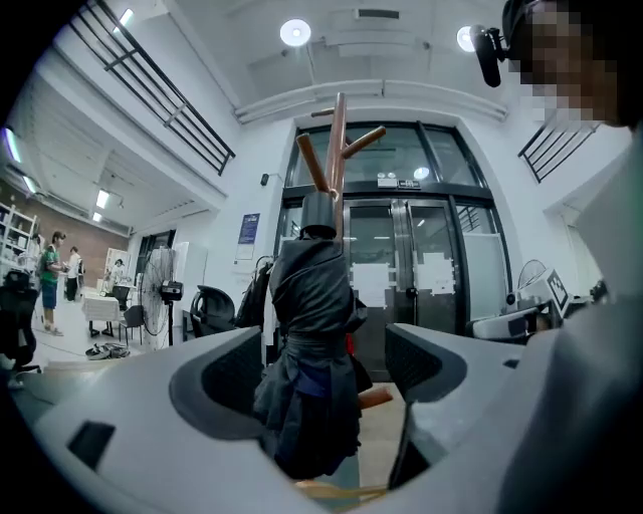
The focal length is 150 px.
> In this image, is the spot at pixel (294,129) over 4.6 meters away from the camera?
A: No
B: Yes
A
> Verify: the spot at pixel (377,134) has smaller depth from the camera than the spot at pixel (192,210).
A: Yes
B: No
A
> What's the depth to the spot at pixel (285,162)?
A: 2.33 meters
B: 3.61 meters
A
